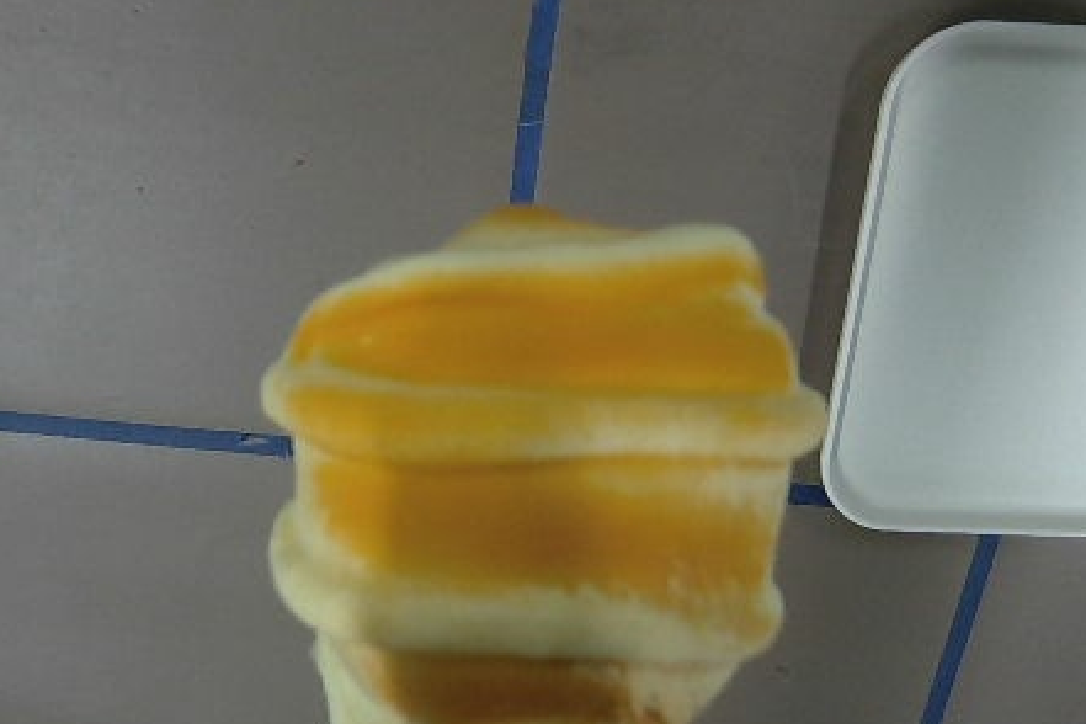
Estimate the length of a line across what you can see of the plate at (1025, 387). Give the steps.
Physical span ≈ 22.4 cm
Edge pixels: (1019, 534), (1036, 27)
Apparent span = √((1036 - 1019)² + (534 - 27)²) = 507 px
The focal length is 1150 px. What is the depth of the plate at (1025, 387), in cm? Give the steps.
Depth = focal length × physical span / apparent span = 1150 × 22.4 / 507 = 50.8 cm
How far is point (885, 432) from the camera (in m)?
0.511
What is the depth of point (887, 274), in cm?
48.6
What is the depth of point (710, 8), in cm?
44.9
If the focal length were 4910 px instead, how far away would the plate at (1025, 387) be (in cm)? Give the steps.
Depth = focal length × physical span / apparent span = 4910 × 22.4 / 507 = 216.9 cm
